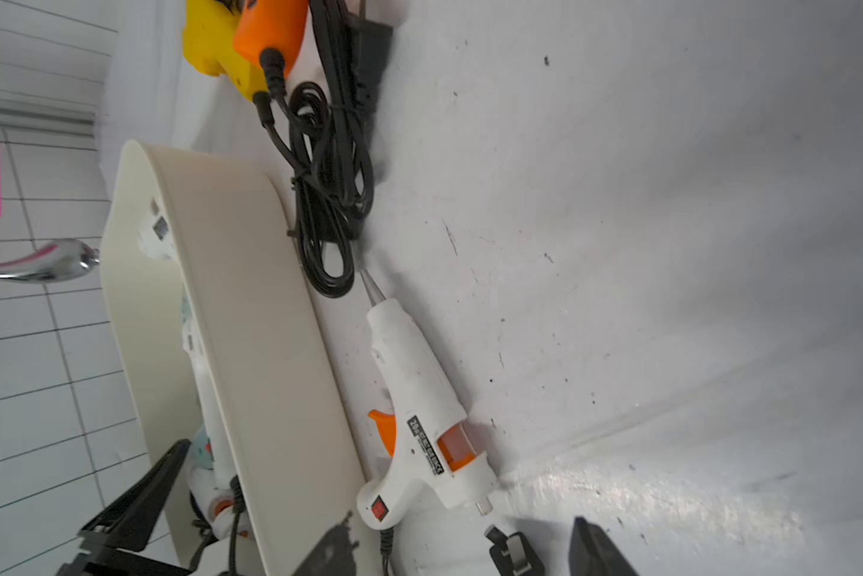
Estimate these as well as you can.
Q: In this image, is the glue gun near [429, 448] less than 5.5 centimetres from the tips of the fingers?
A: No.
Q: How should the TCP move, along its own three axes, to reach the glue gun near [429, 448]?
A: Left: 1.8 centimetres, down: 5.1 centimetres, forward: 8.5 centimetres.
